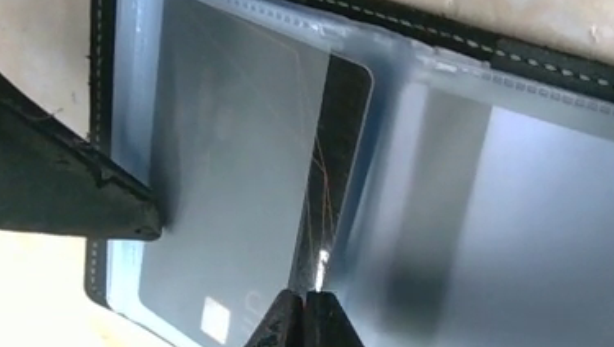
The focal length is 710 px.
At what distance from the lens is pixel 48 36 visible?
203 mm

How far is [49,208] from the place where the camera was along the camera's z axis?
169 millimetres

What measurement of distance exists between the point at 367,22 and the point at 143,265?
9.1cm

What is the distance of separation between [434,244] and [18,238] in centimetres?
15.1

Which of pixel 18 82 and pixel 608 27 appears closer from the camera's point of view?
pixel 608 27

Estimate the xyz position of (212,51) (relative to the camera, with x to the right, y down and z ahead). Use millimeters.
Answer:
(-21, -27, 160)

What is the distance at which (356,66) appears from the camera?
141 millimetres

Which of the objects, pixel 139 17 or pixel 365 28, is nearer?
pixel 365 28

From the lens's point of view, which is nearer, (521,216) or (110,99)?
(521,216)

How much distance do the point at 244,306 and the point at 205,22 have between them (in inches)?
2.65

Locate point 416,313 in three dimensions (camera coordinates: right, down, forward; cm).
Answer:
(2.3, 2.9, 14.6)

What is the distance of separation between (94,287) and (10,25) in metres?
0.08

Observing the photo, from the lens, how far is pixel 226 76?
0.521 feet

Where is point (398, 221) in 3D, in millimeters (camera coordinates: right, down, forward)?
(19, 10, 144)

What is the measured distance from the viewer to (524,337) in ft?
0.44

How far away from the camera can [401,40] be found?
5.41 inches

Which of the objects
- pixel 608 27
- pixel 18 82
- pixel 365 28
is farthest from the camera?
pixel 18 82

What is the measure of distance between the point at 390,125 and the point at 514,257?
0.115 feet

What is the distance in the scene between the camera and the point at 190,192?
17.2cm

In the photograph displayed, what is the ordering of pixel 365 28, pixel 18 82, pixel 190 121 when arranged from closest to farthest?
pixel 365 28, pixel 190 121, pixel 18 82

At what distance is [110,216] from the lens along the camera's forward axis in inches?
6.72

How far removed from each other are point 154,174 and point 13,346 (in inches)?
4.48

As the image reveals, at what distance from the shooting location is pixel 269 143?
0.512ft
